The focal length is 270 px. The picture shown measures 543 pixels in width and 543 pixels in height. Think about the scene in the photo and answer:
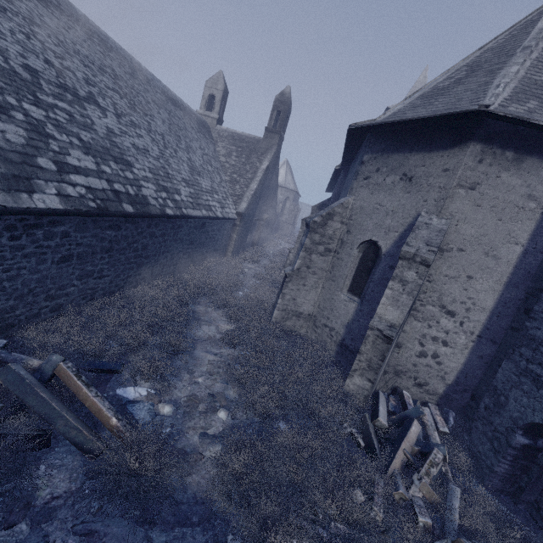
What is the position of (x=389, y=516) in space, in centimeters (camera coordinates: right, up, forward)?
(176, -367, 407)

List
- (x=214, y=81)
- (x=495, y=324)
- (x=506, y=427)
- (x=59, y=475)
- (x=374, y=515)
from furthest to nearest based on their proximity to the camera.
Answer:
1. (x=214, y=81)
2. (x=495, y=324)
3. (x=506, y=427)
4. (x=374, y=515)
5. (x=59, y=475)

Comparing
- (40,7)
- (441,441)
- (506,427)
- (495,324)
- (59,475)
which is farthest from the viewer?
(40,7)

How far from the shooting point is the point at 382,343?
20.8ft

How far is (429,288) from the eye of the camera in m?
6.91

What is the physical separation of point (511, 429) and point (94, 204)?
10.0 m

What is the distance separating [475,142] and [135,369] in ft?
29.3

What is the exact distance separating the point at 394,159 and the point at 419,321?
4.61 m

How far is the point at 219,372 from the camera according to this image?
6.52 m

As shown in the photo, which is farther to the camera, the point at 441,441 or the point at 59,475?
the point at 441,441

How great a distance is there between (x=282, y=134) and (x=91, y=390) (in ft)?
71.8

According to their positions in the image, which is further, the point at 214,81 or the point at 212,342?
the point at 214,81

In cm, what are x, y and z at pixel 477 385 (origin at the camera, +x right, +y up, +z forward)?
(540, -299, 712)

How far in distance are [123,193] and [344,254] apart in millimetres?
6859

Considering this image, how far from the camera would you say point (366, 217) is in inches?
332

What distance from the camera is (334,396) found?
662cm

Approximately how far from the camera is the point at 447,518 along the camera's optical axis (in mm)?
4297

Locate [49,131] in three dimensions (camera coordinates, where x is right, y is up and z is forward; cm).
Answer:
(-501, 317, 612)

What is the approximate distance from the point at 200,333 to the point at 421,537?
6.27 m

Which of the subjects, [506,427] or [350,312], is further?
[350,312]

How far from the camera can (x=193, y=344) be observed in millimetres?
7445

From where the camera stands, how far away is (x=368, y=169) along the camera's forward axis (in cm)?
863

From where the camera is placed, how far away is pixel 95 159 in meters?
7.09
